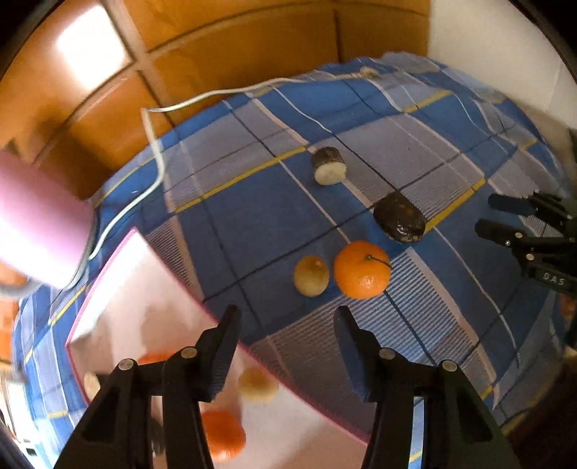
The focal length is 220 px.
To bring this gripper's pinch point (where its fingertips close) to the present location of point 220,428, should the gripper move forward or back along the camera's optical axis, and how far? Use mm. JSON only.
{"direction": "back", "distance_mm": 30}

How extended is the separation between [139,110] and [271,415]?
0.456 metres

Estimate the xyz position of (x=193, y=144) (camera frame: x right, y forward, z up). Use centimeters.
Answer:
(-13.7, 27.8, 15.7)

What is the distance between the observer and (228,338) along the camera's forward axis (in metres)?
0.088

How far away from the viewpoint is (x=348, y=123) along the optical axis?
0.248m

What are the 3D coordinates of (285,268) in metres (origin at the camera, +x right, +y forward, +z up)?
(-0.001, 0.178, -0.014)

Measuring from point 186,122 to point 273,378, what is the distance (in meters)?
0.386

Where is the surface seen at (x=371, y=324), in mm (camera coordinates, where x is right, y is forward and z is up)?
(61, 147, -53)

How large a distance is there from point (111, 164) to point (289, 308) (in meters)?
0.420

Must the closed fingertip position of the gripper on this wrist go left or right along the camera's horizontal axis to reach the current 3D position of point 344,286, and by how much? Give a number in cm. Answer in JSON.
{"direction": "right", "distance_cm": 3.9}

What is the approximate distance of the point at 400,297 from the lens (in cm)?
15.1

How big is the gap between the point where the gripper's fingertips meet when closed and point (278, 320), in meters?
0.034

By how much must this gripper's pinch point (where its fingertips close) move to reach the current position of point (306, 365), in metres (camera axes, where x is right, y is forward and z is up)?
(0.014, 0.011, -0.046)

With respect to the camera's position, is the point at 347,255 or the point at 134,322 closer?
the point at 347,255

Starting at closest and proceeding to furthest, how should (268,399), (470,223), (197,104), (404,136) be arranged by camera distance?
(268,399) → (470,223) → (404,136) → (197,104)

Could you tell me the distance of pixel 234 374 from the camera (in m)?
0.142

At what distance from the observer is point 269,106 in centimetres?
28.3

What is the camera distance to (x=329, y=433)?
0.113 m

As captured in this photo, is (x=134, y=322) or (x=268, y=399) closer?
(x=268, y=399)

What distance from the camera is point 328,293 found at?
0.163 m

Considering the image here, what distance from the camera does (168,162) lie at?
0.271 meters

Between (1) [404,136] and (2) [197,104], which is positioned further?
(2) [197,104]

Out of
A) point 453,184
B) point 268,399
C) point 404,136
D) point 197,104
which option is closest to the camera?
point 268,399

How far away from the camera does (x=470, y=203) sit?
0.173 m

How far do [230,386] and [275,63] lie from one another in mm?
495

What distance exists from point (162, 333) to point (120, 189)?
0.836 feet

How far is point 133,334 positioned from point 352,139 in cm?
32.3
